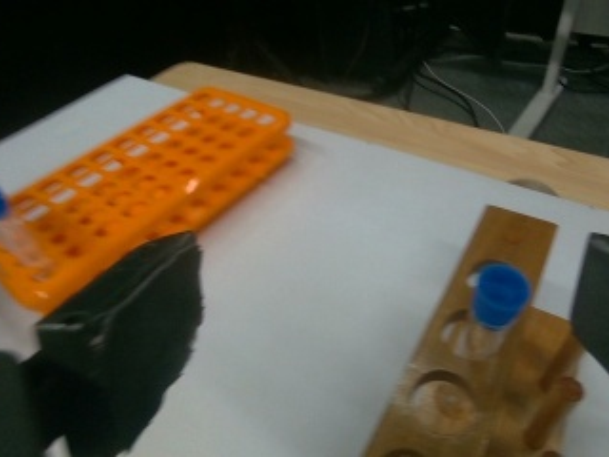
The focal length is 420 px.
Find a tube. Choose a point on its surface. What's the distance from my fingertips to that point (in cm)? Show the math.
Where the fingertips would meet: pixel (376, 252), depth ~ 11.2 cm
Tube: pixel (495, 303), depth ~ 12.5 cm
Ahead = object depth - fingertip depth = 12.5 - 11.2 = 1.3 cm
Right of the fingertips ~ 3.7 cm
Down from the fingertips ~ 1.6 cm
Straight-line distance = sqrt(ahead**2 + right**2 + down**2) = sqrt(1.3**2 + 3.7**2 + 1.6**2) = 4.2 cm
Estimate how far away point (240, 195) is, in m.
0.371
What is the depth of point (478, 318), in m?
0.132
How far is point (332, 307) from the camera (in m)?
0.279
